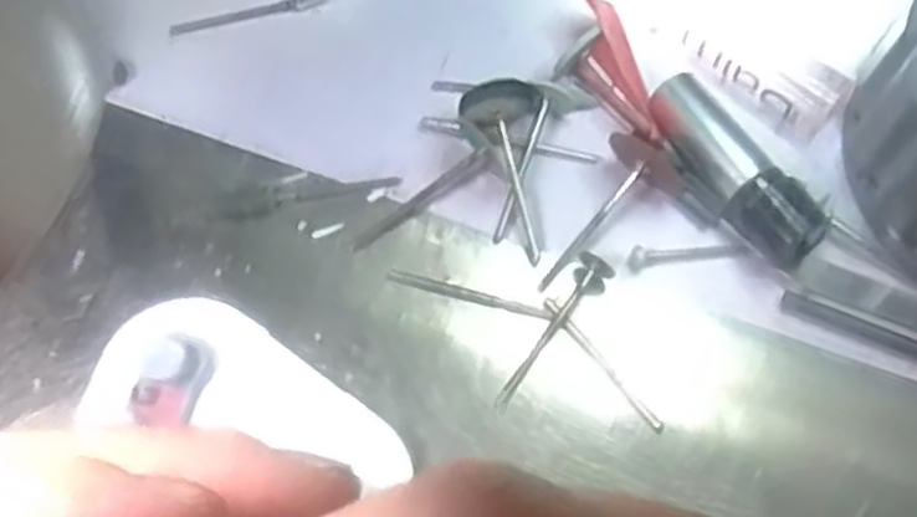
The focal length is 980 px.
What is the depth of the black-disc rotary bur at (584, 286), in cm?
25.0
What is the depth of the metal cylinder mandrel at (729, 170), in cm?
26.8
